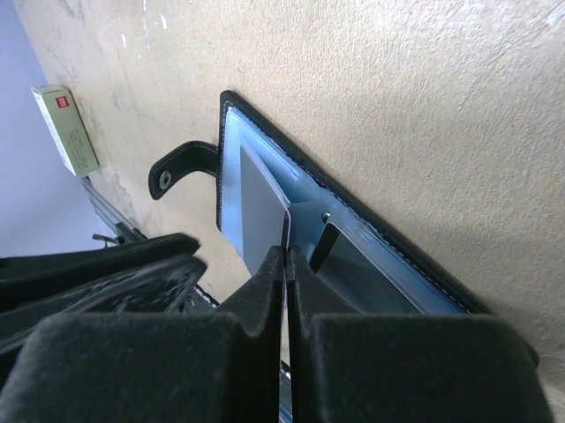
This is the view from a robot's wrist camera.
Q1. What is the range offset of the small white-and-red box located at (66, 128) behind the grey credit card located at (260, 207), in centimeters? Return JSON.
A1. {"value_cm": 28.5}

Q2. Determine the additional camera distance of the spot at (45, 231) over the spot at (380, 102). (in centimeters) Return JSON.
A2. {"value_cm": 53.7}

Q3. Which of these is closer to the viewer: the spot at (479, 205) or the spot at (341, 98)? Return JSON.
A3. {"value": "spot at (479, 205)"}

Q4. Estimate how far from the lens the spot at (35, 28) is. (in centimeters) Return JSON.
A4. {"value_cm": 44.0}

